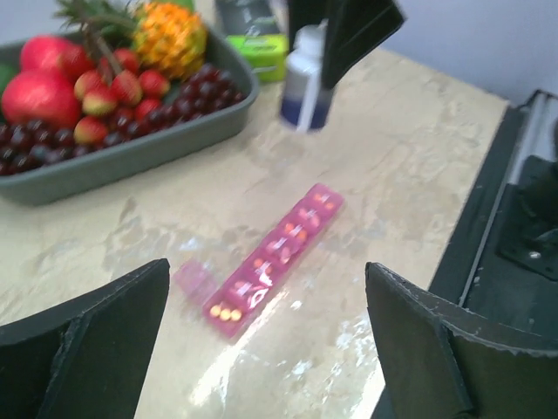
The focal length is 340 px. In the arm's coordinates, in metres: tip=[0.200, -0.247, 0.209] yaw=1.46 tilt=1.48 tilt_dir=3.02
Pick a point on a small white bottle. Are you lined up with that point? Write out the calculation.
Small white bottle: at (307, 83)
Where the gripper would land if it went straight down: (261, 368)
Gap right in the image: about 0.032 m
Gap up in the image: about 0.199 m
Image right, in the arm's axes = (cos(yaw), sin(yaw)) = (cos(1.46), sin(1.46)) = (0.111, 0.994)
Image up, in the arm's axes = (-sin(yaw), cos(yaw)) = (-0.994, 0.111)
Move = gap right * image right + gap up * image up = 0.032 * (0.111, 0.994) + 0.199 * (-0.994, 0.111) = (-0.194, 0.054) m
Goal = tip + move = (0.200, -0.247) + (-0.194, 0.054) = (0.006, -0.193) m
Length of the move = sqrt((-0.194)^2 + 0.054^2) = 0.201 m
Lined up (within 0.02 m)? 0.201 >= 0.02, so no
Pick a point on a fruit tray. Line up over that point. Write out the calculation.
Fruit tray: at (139, 157)
Where the gripper would land if it went straight down: (261, 368)
Gap right in the image: about -0.147 m
Gap up in the image: about 0.216 m
Image right, in the arm's axes = (cos(yaw), sin(yaw)) = (cos(1.46), sin(1.46)) = (0.111, 0.994)
Image up, in the arm's axes = (-sin(yaw), cos(yaw)) = (-0.994, 0.111)
Move = gap right * image right + gap up * image up = -0.147 * (0.111, 0.994) + 0.216 * (-0.994, 0.111) = (-0.231, -0.122) m
Goal = tip + move = (0.200, -0.247) + (-0.231, -0.122) = (-0.031, -0.369) m
Length of the move = sqrt((-0.231)^2 + (-0.122)^2) = 0.261 m
Lined up already (within 0.02 m)? 0.261 >= 0.02, so no
